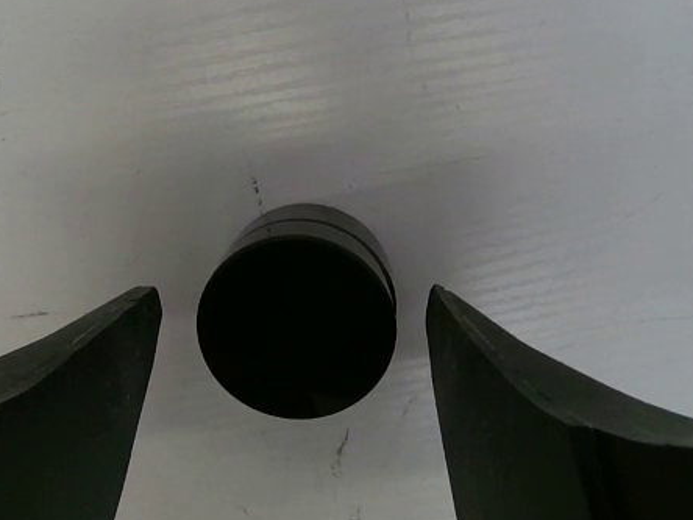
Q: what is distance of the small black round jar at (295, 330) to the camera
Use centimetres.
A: approx. 14.1 centimetres
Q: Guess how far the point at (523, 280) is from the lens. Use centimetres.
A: approx. 16.7 centimetres
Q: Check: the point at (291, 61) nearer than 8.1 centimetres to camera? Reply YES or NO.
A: NO
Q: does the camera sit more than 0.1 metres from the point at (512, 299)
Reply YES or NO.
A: YES
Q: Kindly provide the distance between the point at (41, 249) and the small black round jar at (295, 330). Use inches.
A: approx. 3.1 inches
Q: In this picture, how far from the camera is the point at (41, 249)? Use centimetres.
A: approx. 16.5 centimetres
